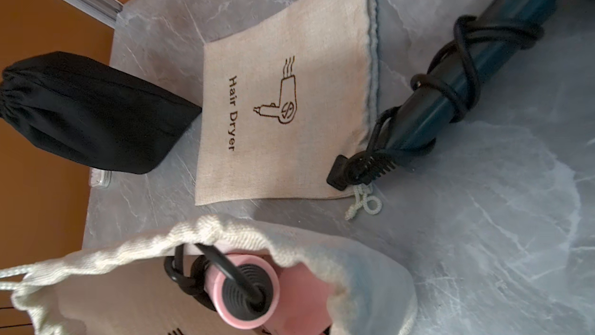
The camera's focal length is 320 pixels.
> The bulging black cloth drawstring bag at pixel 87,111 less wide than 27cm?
yes
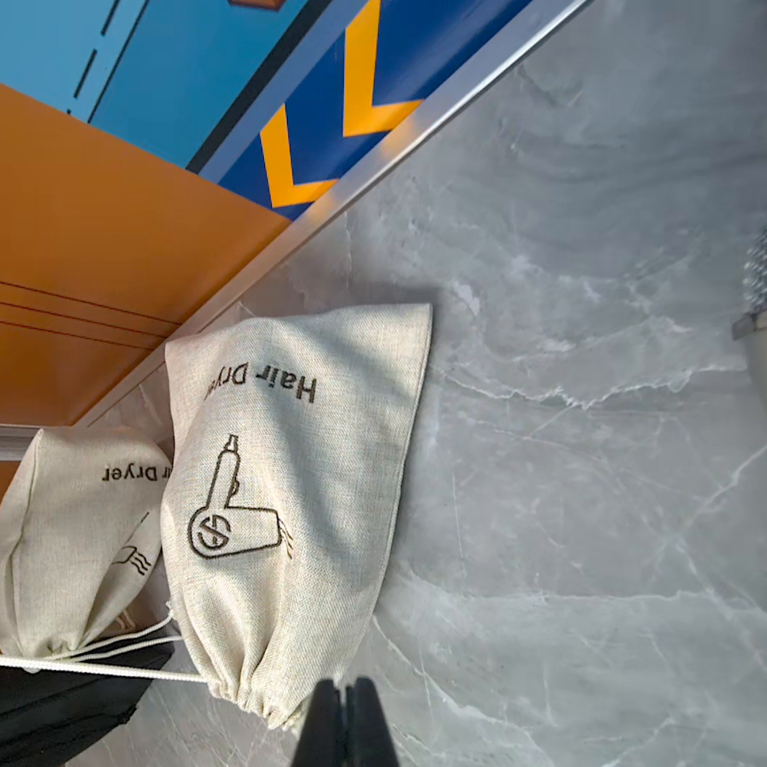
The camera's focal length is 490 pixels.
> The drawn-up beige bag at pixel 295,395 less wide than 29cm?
yes
